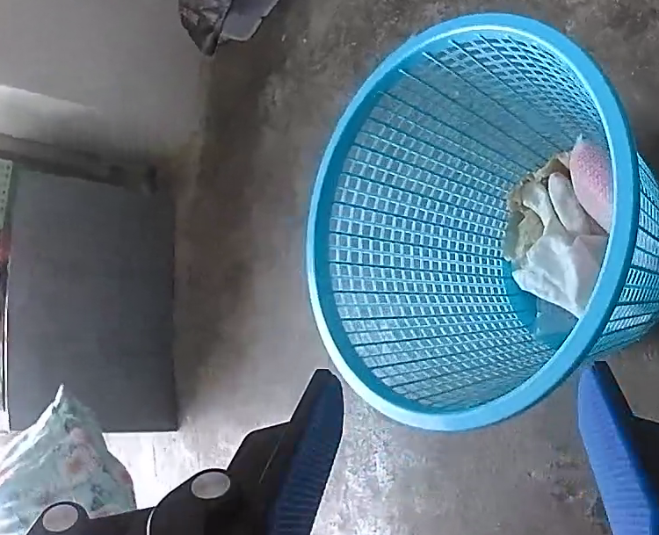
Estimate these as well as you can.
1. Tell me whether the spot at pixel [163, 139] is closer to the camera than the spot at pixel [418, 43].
nope
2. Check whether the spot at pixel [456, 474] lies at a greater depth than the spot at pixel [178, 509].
yep
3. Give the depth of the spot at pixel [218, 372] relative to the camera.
99.6 cm or so.
